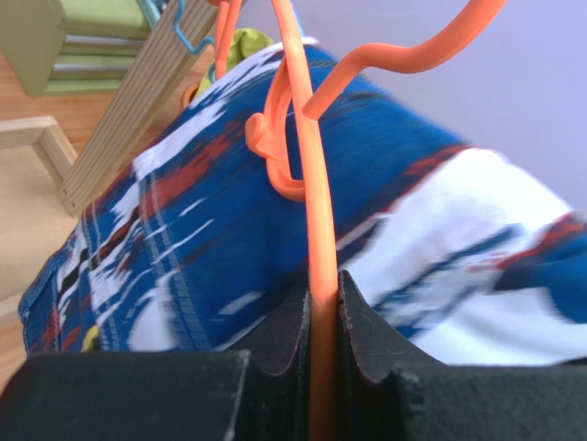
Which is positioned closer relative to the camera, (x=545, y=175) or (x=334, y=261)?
(x=334, y=261)

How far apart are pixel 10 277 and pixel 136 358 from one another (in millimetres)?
606

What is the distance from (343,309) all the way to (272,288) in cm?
6.7

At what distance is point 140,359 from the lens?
0.035m

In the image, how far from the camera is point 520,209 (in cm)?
13.6

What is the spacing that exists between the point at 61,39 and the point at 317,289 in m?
0.626

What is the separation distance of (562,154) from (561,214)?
0.724 meters

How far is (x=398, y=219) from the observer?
149 mm

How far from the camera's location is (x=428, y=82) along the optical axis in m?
0.837

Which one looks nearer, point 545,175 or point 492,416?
point 492,416

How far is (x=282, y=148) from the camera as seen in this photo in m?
0.174

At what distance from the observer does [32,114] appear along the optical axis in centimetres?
64.6

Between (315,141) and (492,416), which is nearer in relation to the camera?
(492,416)

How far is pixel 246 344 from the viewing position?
80mm

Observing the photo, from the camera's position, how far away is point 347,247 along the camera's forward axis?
6.07 inches

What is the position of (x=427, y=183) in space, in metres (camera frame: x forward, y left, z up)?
(0.148, -0.051, 0.014)

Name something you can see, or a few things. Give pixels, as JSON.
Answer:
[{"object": "orange hanger", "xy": [315, 202]}]

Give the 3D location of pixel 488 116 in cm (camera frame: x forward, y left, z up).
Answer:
(77.8, -39.8, 21.3)
